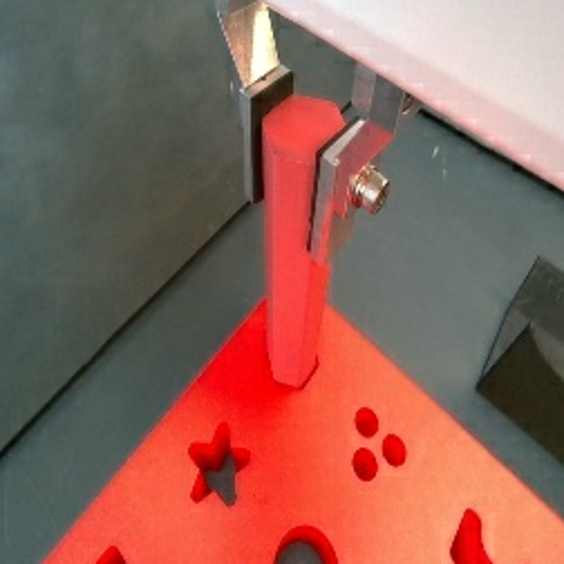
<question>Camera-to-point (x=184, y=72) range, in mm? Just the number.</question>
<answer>320</answer>
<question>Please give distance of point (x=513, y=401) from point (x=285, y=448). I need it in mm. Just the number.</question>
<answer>181</answer>
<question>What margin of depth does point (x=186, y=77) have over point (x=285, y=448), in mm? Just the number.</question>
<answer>108</answer>
